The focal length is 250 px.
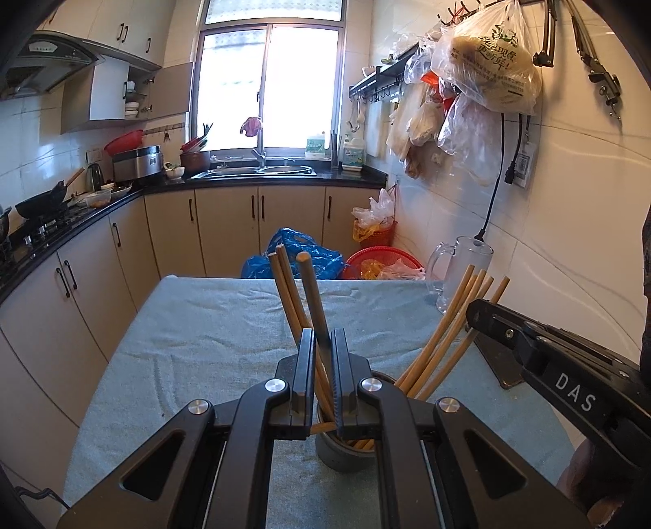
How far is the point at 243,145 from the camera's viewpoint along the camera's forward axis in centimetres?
168.0

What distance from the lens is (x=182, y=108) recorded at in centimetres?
136.2

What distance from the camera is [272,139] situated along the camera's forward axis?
168.6 centimetres

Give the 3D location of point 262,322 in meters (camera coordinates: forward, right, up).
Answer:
(0.405, -0.103, -0.087)

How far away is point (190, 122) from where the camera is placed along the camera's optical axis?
1472 millimetres

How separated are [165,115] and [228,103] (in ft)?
1.684

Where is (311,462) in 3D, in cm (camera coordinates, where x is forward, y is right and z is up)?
(21.3, -1.3, -20.7)

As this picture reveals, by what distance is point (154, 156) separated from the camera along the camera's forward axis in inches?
45.00

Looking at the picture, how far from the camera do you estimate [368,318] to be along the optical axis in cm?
44.3

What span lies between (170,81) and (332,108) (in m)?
1.306

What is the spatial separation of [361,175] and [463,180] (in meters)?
0.911

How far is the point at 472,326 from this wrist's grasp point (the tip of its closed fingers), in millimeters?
95

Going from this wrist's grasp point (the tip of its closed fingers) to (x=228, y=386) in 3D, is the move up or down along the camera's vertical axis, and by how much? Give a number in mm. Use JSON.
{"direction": "down", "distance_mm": 117}

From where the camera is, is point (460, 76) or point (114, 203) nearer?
point (460, 76)

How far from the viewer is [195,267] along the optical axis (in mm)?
1445

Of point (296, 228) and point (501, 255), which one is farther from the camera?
point (296, 228)

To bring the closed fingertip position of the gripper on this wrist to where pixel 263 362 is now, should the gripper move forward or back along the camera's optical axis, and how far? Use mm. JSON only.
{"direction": "forward", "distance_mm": 204}

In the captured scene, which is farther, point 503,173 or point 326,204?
point 326,204

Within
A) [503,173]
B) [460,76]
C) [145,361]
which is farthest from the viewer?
[503,173]

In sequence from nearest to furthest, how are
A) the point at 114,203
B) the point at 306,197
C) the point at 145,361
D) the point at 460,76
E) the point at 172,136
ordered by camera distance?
the point at 145,361
the point at 460,76
the point at 114,203
the point at 306,197
the point at 172,136

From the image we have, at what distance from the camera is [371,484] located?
19.0cm

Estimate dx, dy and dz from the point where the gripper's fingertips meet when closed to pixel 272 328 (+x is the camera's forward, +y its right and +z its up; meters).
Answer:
(0.267, -0.083, -0.058)

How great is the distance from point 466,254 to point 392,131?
88.9cm

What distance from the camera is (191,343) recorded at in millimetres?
343

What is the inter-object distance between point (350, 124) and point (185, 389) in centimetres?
175.9

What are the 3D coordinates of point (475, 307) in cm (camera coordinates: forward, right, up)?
(13.6, 9.6, -2.3)

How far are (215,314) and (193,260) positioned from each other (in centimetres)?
119.8
